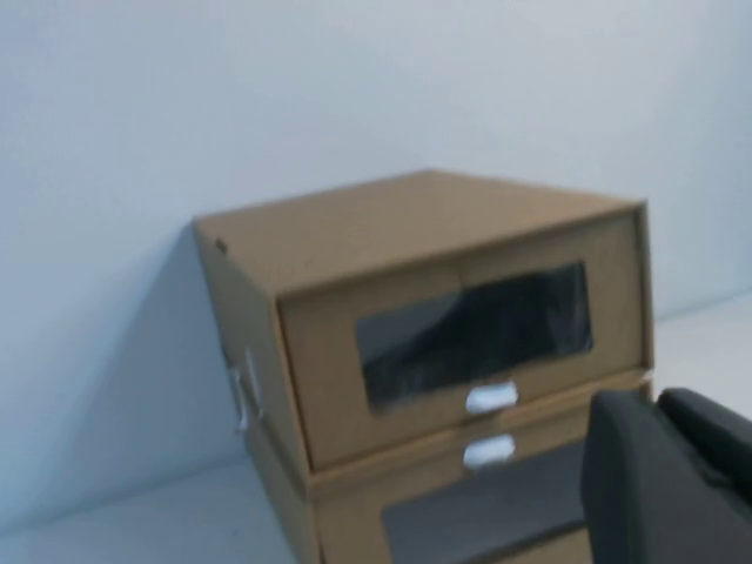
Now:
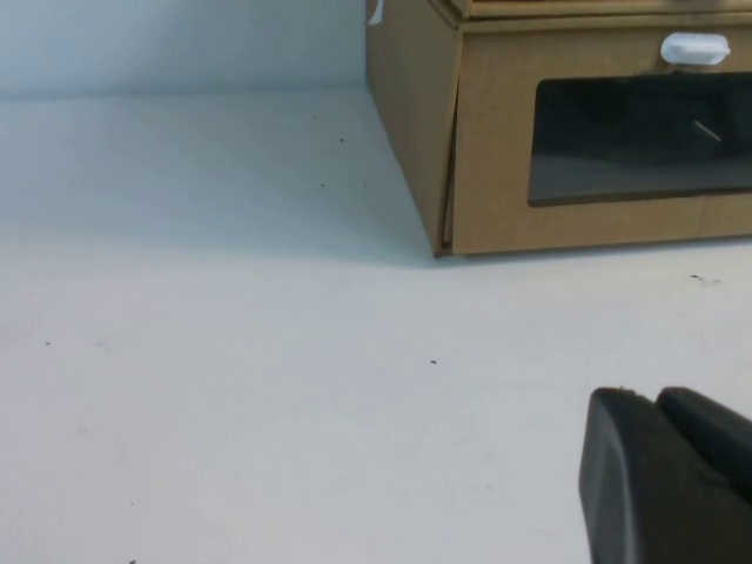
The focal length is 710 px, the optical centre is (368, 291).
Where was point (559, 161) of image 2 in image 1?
[417, 555]
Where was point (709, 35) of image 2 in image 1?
[497, 438]
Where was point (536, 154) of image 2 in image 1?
[396, 557]
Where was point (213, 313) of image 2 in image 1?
out of view
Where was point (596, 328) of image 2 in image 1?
out of view
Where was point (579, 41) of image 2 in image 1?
[401, 474]
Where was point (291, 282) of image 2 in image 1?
out of view
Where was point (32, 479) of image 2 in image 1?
out of view
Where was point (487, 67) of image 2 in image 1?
[336, 513]
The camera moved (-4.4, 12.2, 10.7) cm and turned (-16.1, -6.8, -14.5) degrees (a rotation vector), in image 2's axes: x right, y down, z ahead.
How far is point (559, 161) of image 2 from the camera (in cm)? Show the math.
Match in image 1: (417, 555)
Lens distortion: small
Without the rotation = (417, 555) rotated by (16.1, 6.8, 14.5) degrees = (456, 362)
Disparity in y = 362 - 161 = 201 px
Pixels from centre = 362 - 291 = 71 px
Depth = (focal length * move down - pixels from centre * move ahead) / disparity = (710 * 12.2 - 71 * 10.7) / 201 = (8662 - 759.7) / 201 = 7902.3 / 201 = 39.3 cm
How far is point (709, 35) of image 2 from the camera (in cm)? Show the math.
Match in image 1: (497, 438)
Lens distortion: small
Without the rotation = (497, 438) rotated by (16.1, 6.8, 14.5) degrees = (565, 278)
Disparity in y = 278 - 35 = 243 px
Pixels from centre = 278 - 291 = -13 px
Depth = (focal length * move down - pixels from centre * move ahead) / disparity = (710 * 12.2 - (-13) * 10.7) / 243 = (8662 - (-139.1)) / 243 = 8801.1 / 243 = 36.2 cm
